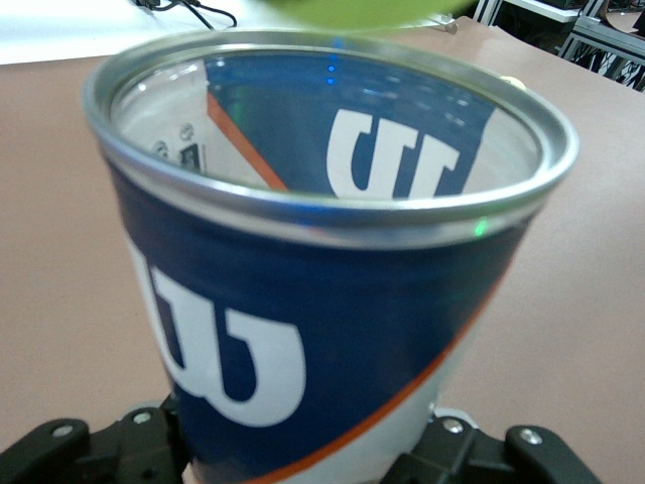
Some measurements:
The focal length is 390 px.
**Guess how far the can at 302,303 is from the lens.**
approximately 6.6 centimeters

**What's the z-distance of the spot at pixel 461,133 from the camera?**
approximately 11.7 centimeters

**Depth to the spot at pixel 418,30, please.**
approximately 85.8 centimeters

